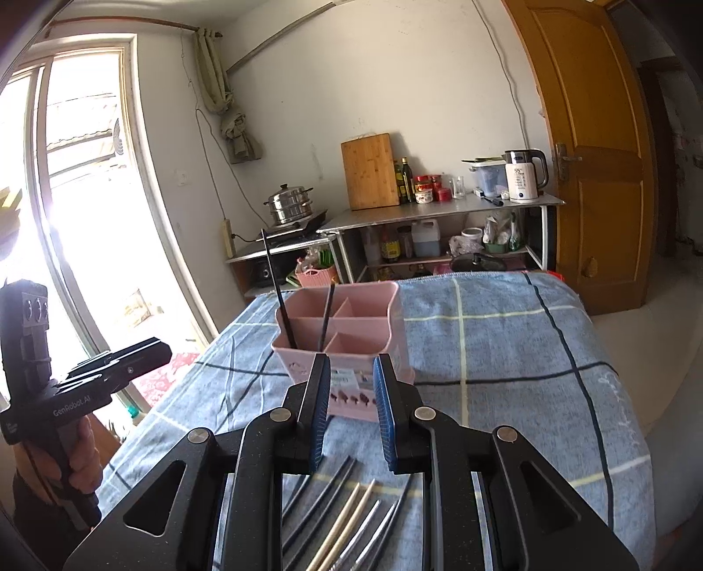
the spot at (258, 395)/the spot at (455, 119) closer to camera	spot at (258, 395)
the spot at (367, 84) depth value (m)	1.24
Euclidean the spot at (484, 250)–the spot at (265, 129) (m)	1.60
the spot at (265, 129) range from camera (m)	1.52
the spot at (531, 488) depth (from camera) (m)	0.05
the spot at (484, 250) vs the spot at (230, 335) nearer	spot at (230, 335)
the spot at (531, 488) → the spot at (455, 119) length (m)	1.65
